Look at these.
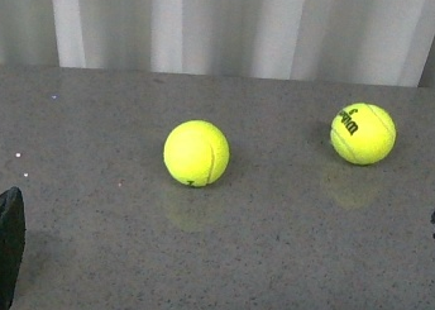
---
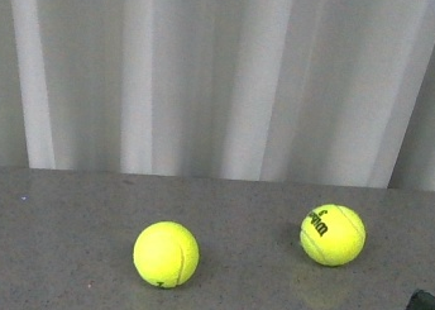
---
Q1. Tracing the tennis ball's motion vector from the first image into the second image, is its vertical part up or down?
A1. Down

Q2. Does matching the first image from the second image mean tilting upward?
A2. No

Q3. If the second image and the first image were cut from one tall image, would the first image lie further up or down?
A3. Down

